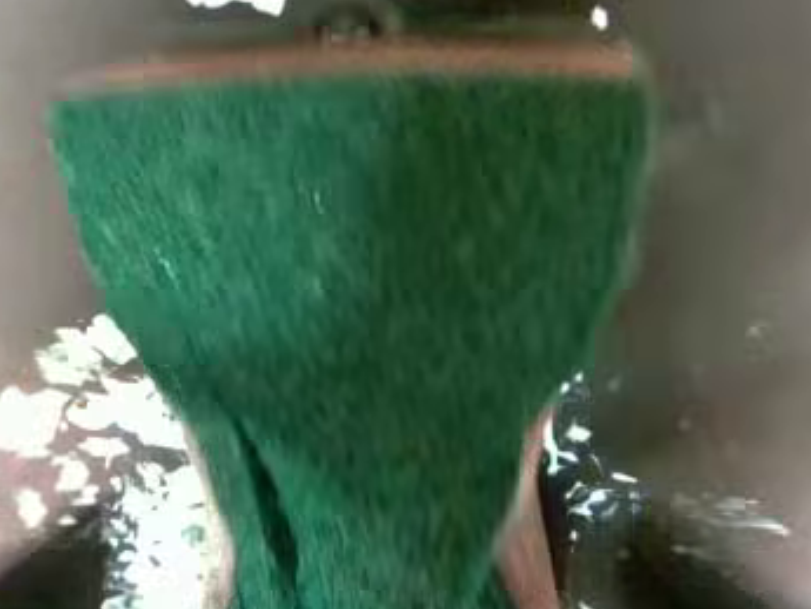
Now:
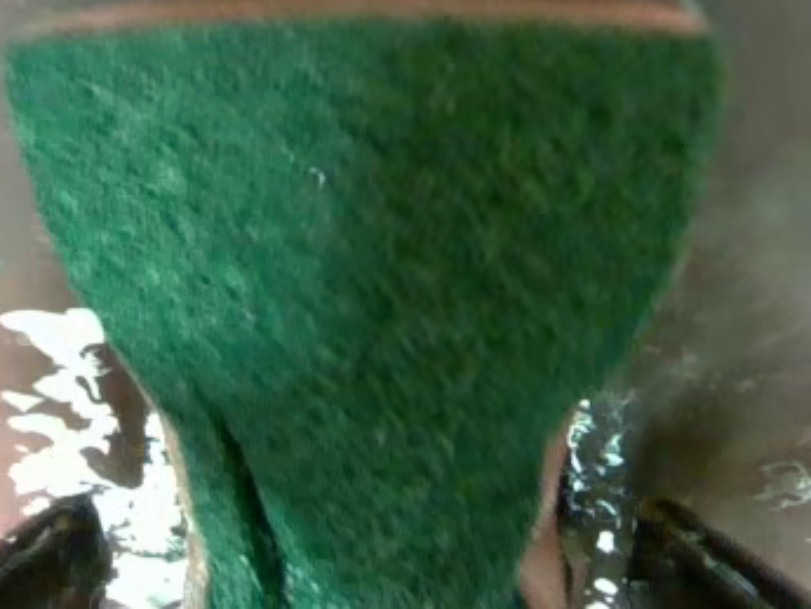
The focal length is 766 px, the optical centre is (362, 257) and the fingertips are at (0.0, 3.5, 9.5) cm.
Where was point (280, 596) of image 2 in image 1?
[294, 576]
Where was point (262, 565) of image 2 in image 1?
[278, 548]
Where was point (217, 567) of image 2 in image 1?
[241, 552]
